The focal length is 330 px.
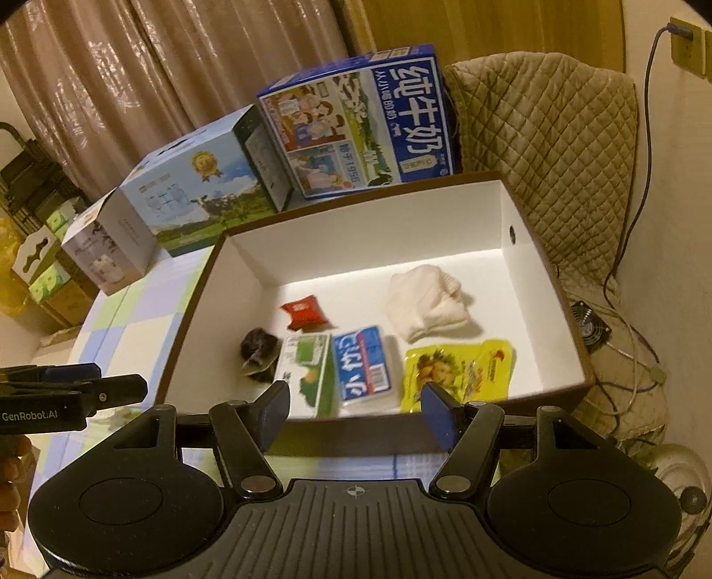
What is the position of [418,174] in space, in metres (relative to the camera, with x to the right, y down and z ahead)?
(0.103, -0.220, 0.508)

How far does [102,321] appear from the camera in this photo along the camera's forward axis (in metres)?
0.583

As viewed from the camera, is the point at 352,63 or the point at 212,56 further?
the point at 212,56

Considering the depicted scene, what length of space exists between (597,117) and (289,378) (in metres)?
0.666

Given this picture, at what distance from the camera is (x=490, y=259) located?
389 mm

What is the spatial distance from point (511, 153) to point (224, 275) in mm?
499

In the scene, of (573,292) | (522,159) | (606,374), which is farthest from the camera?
(573,292)

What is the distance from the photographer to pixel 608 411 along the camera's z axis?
47.5 cm

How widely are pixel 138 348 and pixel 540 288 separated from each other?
1.939ft

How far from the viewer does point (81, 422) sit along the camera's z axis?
129 millimetres

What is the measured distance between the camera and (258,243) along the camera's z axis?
0.407 m

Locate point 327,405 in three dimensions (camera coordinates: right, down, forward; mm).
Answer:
(-26, 93, 312)

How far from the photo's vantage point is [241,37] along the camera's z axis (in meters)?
0.969

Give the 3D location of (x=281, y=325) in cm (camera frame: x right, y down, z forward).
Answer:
(-9.5, 2.2, 42.5)

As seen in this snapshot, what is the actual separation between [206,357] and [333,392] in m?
0.141

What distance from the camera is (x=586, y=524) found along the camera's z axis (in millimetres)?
39

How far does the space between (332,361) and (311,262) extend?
0.150m

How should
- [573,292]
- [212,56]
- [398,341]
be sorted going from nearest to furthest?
[398,341] → [573,292] → [212,56]

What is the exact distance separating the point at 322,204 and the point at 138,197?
40.7cm

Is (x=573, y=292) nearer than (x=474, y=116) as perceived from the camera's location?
No

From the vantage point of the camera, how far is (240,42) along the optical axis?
98.4cm

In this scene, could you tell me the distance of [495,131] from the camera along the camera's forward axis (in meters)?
0.473

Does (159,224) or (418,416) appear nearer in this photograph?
(418,416)
